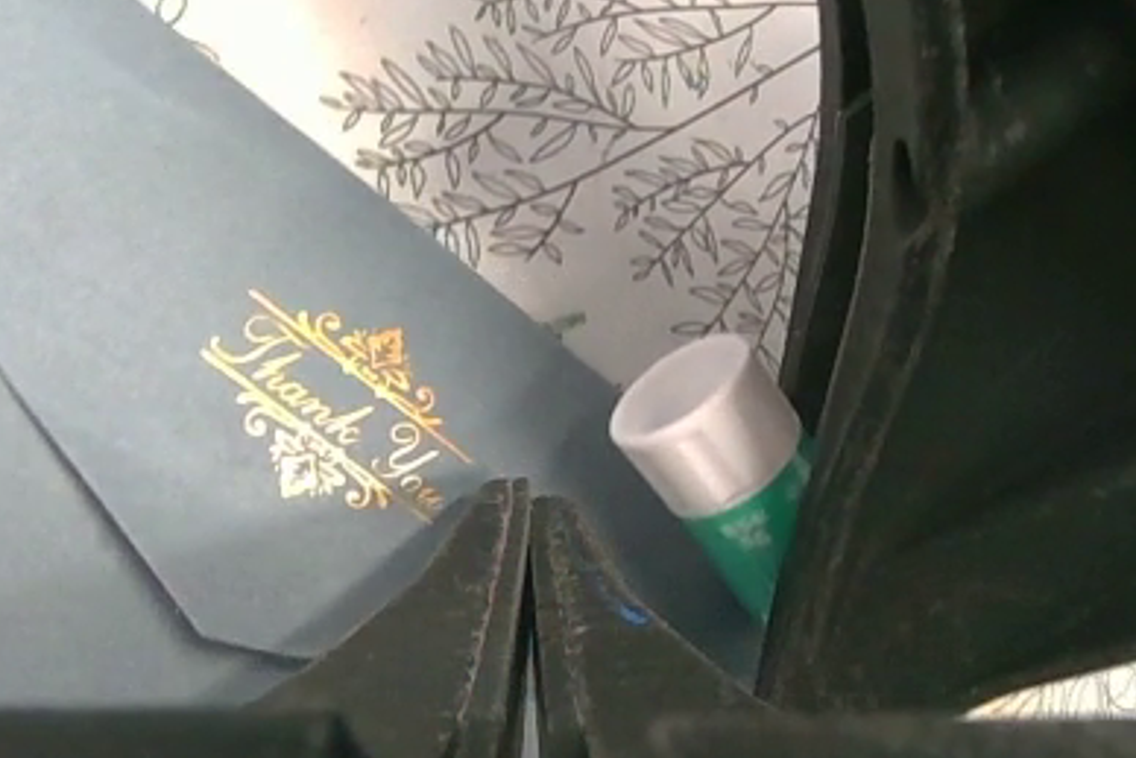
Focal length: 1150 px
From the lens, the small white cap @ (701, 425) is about 13.0 centimetres away.
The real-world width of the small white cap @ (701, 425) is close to 1.9 centimetres.
